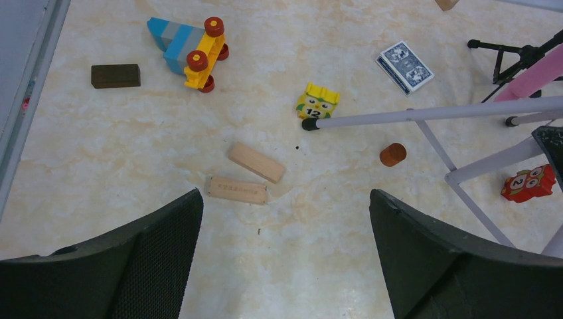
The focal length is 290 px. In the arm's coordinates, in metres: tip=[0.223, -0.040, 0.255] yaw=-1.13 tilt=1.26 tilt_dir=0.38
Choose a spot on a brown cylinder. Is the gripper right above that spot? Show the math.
Brown cylinder: pixel (394, 154)
Spot straight below the gripper: (250, 243)
Offset right in the image ≈ 0.204 m
Offset up in the image ≈ 0.128 m
Image right, in the arm's axes = (cos(yaw), sin(yaw)) = (cos(-1.13), sin(-1.13)) = (0.427, -0.904)
Image up, in the arm's axes = (-sin(yaw), cos(yaw)) = (0.904, 0.427)
Move = offset right × image right + offset up × image up = 0.204 × (0.427, -0.904) + 0.128 × (0.904, 0.427) = (0.203, -0.130) m
Target = tip + move = (0.223, -0.040) + (0.203, -0.130) = (0.426, -0.170) m
Distance to move = √(0.203² + (-0.130)²) = 0.241 m
Lined up (within 0.02 m)? 0.241 ≥ 0.02, so no
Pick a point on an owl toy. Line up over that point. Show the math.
Owl toy: pixel (317, 102)
Spot straight below the gripper: (250, 243)
Offset right in the image ≈ 0.080 m
Offset up in the image ≈ 0.184 m
Image right, in the arm's axes = (cos(yaw), sin(yaw)) = (cos(-1.13), sin(-1.13)) = (0.427, -0.904)
Image up, in the arm's axes = (-sin(yaw), cos(yaw)) = (0.904, 0.427)
Move = offset right × image right + offset up × image up = 0.080 × (0.427, -0.904) + 0.184 × (0.904, 0.427) = (0.200, 0.006) m
Target = tip + move = (0.223, -0.040) + (0.200, 0.006) = (0.423, -0.034) m
Distance to move = √(0.200² + 0.006²) = 0.200 m
Lined up to begin with (within 0.02 m)? 0.200 ≥ 0.02, so no
